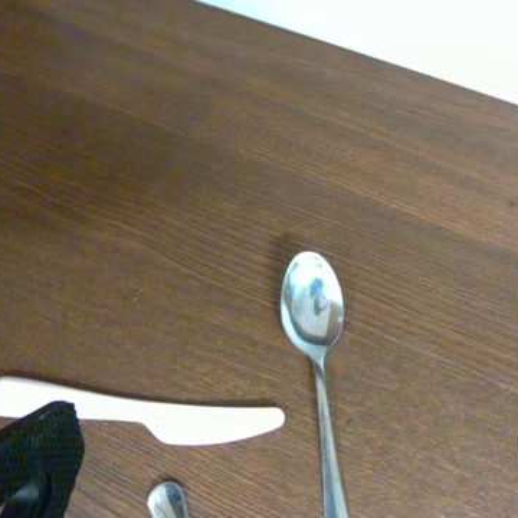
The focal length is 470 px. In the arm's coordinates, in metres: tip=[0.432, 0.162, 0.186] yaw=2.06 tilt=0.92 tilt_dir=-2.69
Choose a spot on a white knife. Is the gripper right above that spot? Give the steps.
White knife: pixel (133, 419)
Going straight down, the gripper lands at: (284, 470)
Gap right in the picture ≈ -0.090 m
Gap up in the picture ≈ 0.026 m
Picture right, in the arm's axes = (cos(yaw), sin(yaw)) = (cos(2.06), sin(2.06)) = (-0.470, 0.883)
Picture up, in the arm's axes = (-sin(yaw), cos(yaw)) = (-0.883, -0.470)
Move = gap right * picture right + gap up * picture up = -0.090 * (-0.470, 0.883) + 0.026 * (-0.883, -0.470) = (0.019, -0.092) m
New position = tip + move = (0.432, 0.162) + (0.019, -0.092) = (0.451, 0.070) m
Length of the move = sqrt(0.019^2 + (-0.092)^2) = 0.094 m
Lined up (within 0.02 m)? 0.094 >= 0.02, so no
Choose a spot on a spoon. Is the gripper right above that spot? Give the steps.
Spoon: pixel (314, 308)
Going straight down, the gripper lands at: (284, 470)
Gap right in the picture ≈ 0.017 m
Gap up in the picture ≈ 0.093 m
Picture right, in the arm's axes = (cos(yaw), sin(yaw)) = (cos(2.06), sin(2.06)) = (-0.470, 0.883)
Picture up, in the arm's axes = (-sin(yaw), cos(yaw)) = (-0.883, -0.470)
Move = gap right * picture right + gap up * picture up = 0.017 * (-0.470, 0.883) + 0.093 * (-0.883, -0.470) = (-0.090, -0.029) m
New position = tip + move = (0.432, 0.162) + (-0.090, -0.029) = (0.342, 0.133) m
Length of the move = sqrt((-0.090)^2 + (-0.029)^2) = 0.095 m
Lined up (within 0.02 m)? 0.095 >= 0.02, so no
